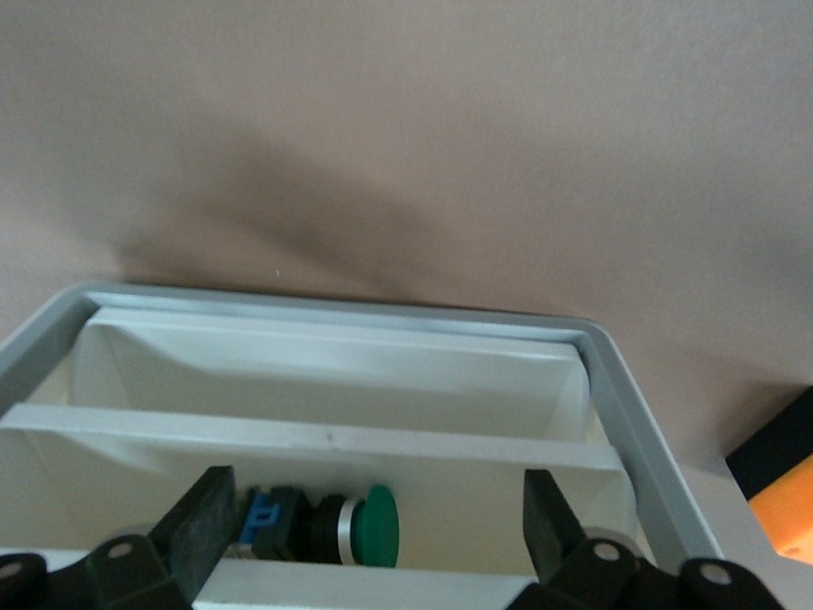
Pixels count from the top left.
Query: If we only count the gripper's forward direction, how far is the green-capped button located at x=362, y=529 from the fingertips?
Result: 3.2 cm
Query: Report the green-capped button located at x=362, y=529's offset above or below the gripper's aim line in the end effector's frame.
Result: down 2.9 cm
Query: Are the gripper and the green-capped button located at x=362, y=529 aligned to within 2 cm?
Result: no
